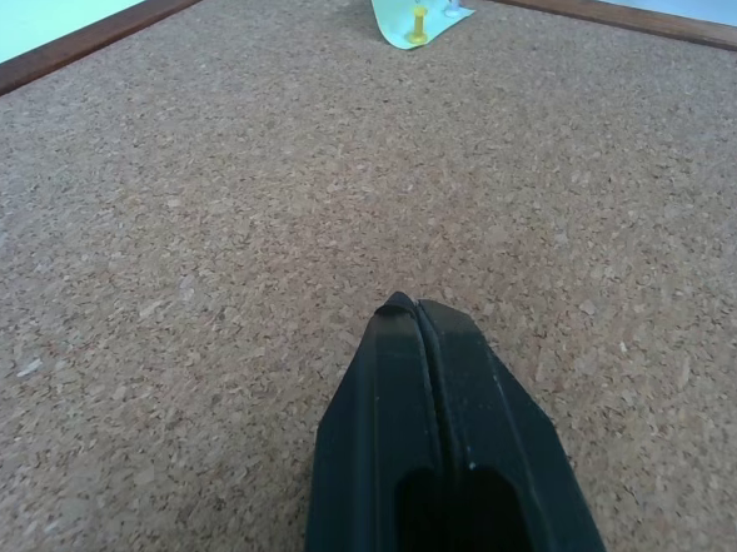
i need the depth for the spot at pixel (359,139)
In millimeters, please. It's roughly 155 mm from the lens.
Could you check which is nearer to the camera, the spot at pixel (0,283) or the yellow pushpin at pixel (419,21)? The spot at pixel (0,283) is closest.
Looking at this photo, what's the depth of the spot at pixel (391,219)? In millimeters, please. Its depth is about 131 mm.
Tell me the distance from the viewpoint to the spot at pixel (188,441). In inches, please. Around 3.7 in.
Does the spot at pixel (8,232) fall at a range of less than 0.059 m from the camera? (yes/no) No
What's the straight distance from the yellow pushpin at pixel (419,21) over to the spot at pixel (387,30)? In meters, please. Approximately 0.014 m.
